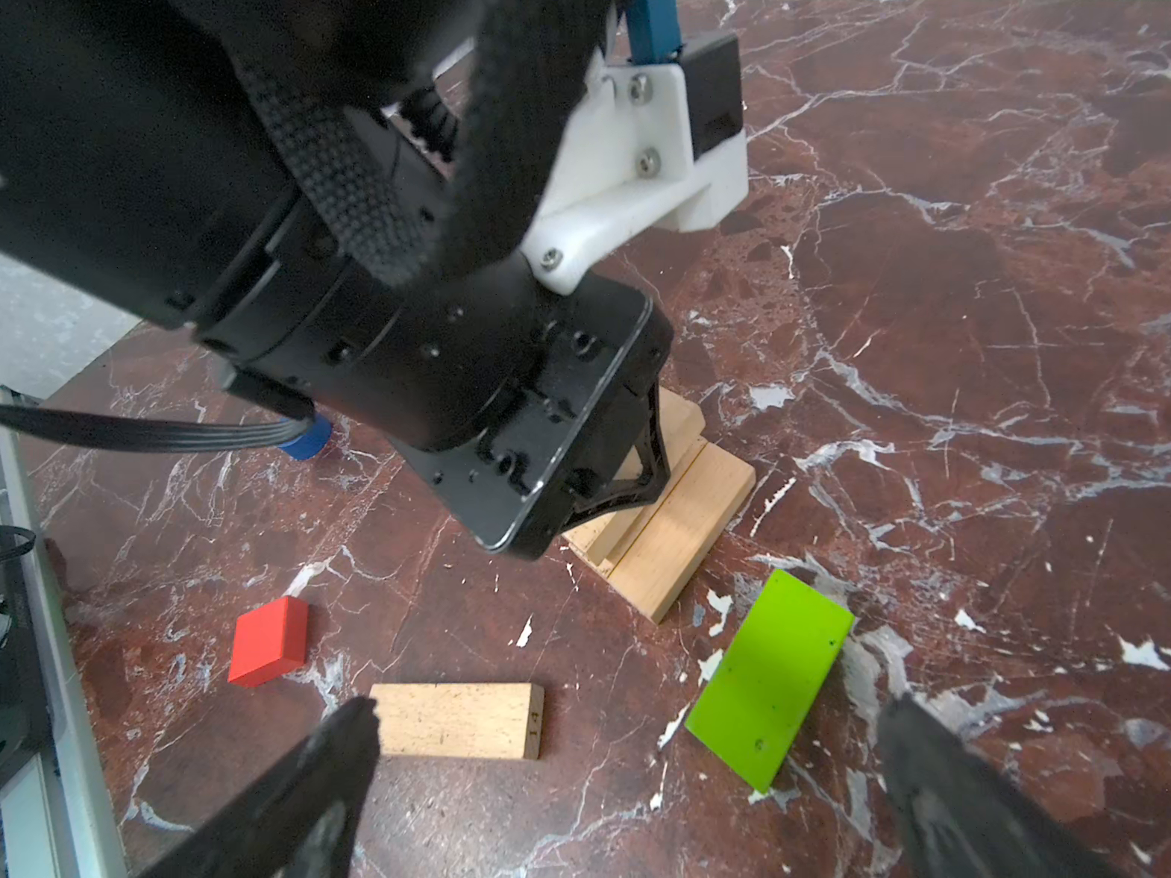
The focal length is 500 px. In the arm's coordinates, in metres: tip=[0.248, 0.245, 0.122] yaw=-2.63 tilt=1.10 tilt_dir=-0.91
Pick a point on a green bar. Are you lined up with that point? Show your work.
Green bar: pixel (748, 715)
Going straight down, the gripper lands at: (703, 763)
Offset right in the picture ≈ 0.020 m
Offset up in the picture ≈ 0.011 m
Picture right, in the arm's axes = (cos(yaw), sin(yaw)) = (cos(-2.63), sin(-2.63)) = (-0.872, -0.490)
Picture up, in the arm's axes = (-sin(yaw), cos(yaw)) = (0.490, -0.872)
Move = offset right × picture right + offset up × picture up = 0.020 × (-0.872, -0.490) + 0.011 × (0.490, -0.872) = (-0.012, -0.019) m
Target = tip + move = (0.248, 0.245) + (-0.012, -0.019) = (0.236, 0.226) m
Distance to move = √((-0.012)² + (-0.019)²) = 0.022 m
Lined up (within 0.02 m)? 0.022 ≥ 0.02, so no
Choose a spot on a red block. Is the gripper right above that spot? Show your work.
Red block: pixel (271, 630)
Going straight down, the gripper lands at: (703, 763)
Offset right in the picture ≈ -0.203 m
Offset up in the picture ≈ 0.057 m
Picture right, in the arm's axes = (cos(yaw), sin(yaw)) = (cos(-2.63), sin(-2.63)) = (-0.872, -0.490)
Picture up, in the arm's axes = (-sin(yaw), cos(yaw)) = (0.490, -0.872)
Move = offset right × picture right + offset up × picture up = -0.203 × (-0.872, -0.490) + 0.057 × (0.490, -0.872) = (0.205, 0.050) m
Target = tip + move = (0.248, 0.245) + (0.205, 0.050) = (0.453, 0.295) m
Distance to move = √(0.205² + 0.050²) = 0.211 m
Lined up (within 0.02 m)? 0.211 ≥ 0.02, so no
